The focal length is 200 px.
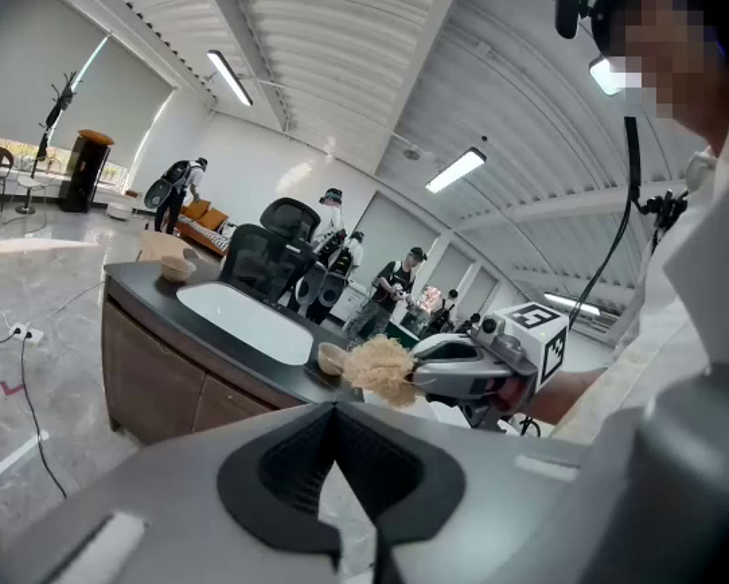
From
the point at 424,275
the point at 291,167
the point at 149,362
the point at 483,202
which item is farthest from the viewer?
the point at 424,275

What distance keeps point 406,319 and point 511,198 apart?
2.907 metres

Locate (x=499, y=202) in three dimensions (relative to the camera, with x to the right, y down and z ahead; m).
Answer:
(1.965, -1.284, 2.614)

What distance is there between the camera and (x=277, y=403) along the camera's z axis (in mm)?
373

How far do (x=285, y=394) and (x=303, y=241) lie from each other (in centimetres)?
71.8

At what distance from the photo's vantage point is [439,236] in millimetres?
4297

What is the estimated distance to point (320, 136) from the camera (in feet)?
10.442

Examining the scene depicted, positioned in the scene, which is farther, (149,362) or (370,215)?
(370,215)

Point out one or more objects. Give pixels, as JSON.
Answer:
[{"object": "brush", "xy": [379, 363]}]

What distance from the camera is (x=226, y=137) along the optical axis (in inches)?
117.48

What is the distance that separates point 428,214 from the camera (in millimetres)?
4093

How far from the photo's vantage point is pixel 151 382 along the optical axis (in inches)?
11.96

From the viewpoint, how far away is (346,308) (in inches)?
141.76

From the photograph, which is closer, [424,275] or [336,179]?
[336,179]

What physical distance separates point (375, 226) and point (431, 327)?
231.6cm

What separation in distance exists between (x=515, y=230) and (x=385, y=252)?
2372 millimetres

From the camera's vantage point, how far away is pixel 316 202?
3.673 metres

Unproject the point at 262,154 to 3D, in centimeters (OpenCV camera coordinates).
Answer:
(-189.4, -276.4, 326.7)
